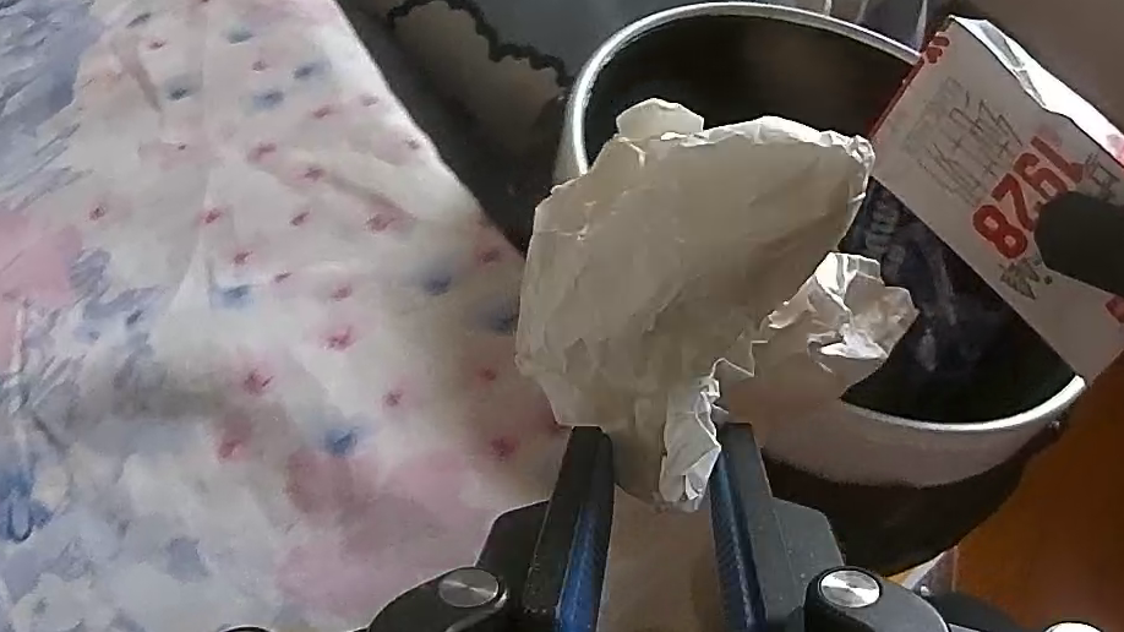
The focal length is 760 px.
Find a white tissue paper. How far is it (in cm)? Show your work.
Location: (686, 277)
Edges: (547, 395), (869, 149)
Span in pixels = sqrt((869 - 547)**2 + (395 - 149)**2) = 405 px
Actual span ~ 6.0 cm
Depth = focal length * actual span / span in pixels = 760 * 6.0 / 405 = 11.3 cm
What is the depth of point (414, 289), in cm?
20.7
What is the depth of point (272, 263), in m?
0.203
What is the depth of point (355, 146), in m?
0.238
